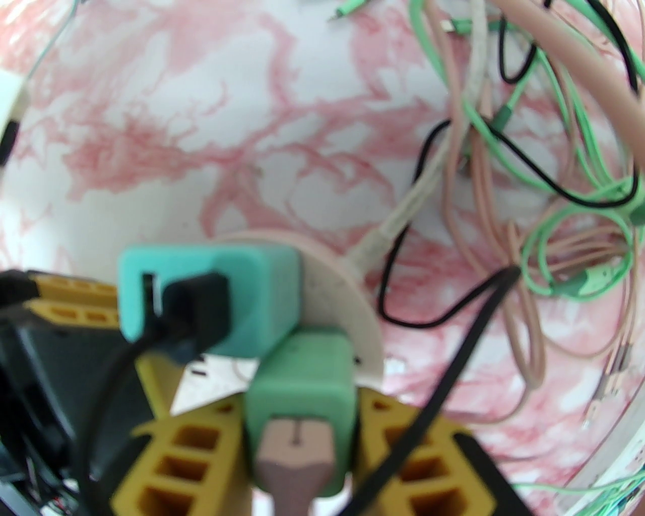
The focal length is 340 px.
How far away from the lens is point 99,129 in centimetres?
15.5

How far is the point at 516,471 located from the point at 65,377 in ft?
0.78

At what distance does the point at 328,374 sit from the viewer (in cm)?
7.4

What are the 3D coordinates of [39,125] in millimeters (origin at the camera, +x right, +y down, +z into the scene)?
(-184, -82, 164)

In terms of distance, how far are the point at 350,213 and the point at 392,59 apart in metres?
0.07

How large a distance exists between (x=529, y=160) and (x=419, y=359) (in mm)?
102

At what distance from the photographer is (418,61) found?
126 millimetres

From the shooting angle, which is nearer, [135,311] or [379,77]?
[135,311]

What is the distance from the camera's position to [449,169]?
0.13 meters

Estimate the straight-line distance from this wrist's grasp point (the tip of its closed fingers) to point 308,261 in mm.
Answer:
48

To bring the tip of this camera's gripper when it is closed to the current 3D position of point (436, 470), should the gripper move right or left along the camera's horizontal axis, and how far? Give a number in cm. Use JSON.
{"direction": "right", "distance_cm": 2.6}

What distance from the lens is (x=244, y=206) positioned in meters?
0.14

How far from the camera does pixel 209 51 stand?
5.52 inches

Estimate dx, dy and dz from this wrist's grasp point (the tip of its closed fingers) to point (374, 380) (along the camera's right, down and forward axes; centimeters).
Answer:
(2.4, 0.1, 2.4)

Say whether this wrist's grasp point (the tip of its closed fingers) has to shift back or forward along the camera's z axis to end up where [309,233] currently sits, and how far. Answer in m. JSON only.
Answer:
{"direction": "forward", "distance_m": 0.052}

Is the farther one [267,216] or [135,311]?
[267,216]

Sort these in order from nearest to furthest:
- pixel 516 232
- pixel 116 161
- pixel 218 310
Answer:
pixel 218 310 < pixel 516 232 < pixel 116 161

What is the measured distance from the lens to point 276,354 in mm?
85

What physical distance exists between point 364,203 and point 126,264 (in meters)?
0.10

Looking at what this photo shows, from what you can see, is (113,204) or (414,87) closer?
(414,87)

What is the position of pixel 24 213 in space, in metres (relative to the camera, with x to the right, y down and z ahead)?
(-0.198, -0.021, 0.173)

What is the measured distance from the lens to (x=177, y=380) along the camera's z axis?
103mm

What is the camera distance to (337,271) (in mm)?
109

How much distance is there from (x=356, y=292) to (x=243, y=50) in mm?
120

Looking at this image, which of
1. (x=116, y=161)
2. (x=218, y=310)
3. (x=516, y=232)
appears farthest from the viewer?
(x=116, y=161)

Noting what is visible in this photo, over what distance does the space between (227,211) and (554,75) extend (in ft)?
0.58

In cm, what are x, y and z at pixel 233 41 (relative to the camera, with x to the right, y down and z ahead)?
(-3.4, -9.8, 13.8)
